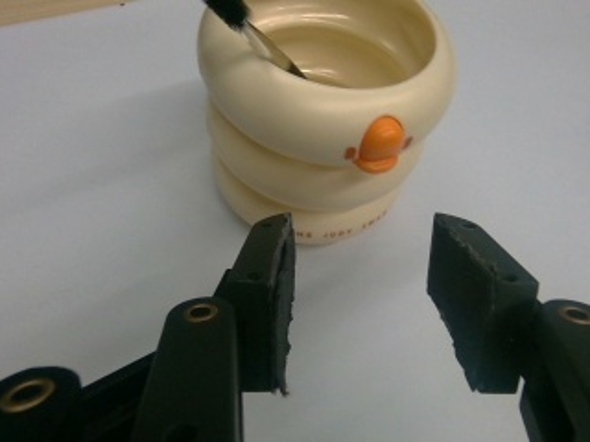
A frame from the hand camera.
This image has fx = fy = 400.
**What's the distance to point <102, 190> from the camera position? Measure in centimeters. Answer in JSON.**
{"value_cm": 22.0}

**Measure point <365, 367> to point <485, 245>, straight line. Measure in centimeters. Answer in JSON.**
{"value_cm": 12.2}

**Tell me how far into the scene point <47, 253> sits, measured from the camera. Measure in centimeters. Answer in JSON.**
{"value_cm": 20.1}

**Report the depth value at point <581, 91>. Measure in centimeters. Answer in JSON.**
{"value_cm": 30.0}

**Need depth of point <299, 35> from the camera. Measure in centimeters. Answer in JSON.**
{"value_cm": 19.7}

